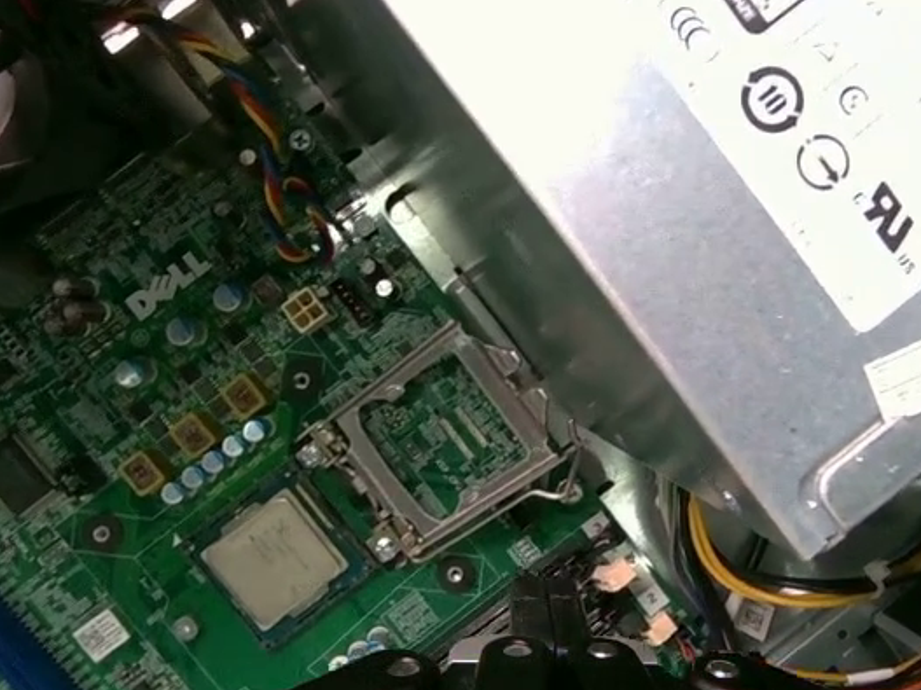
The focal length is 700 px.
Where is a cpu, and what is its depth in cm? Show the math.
Location: (275, 558)
Edges: (241, 516), (309, 607)
Size in the image = √((309 - 241)² + (607 - 516)²) = 114 px
True size ≈ 3.4 cm
Distance = focal length × true size / size in the image = 700 × 3.4 / 114 = 20.9 cm
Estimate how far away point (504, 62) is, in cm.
6.8
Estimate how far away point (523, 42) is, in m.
0.068
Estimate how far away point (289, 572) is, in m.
0.204
